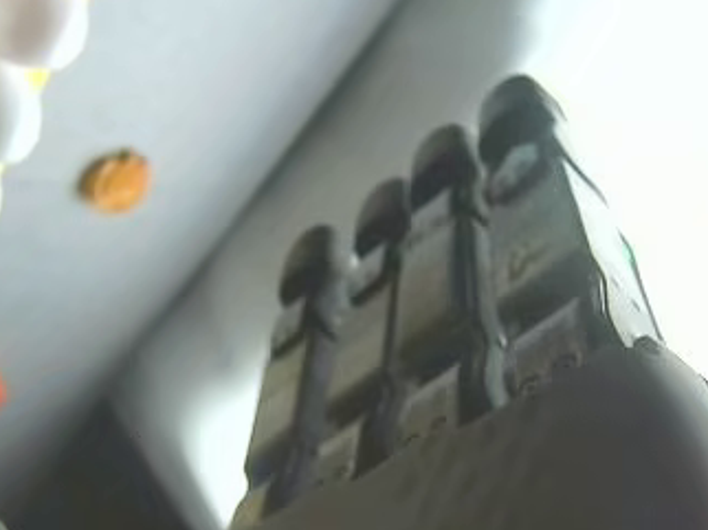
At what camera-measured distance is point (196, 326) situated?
620 millimetres

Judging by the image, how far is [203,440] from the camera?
604 mm

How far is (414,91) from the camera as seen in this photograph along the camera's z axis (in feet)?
1.731

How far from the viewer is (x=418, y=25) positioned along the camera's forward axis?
1.732 feet

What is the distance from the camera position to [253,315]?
580 millimetres

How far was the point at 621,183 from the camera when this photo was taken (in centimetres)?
48.4
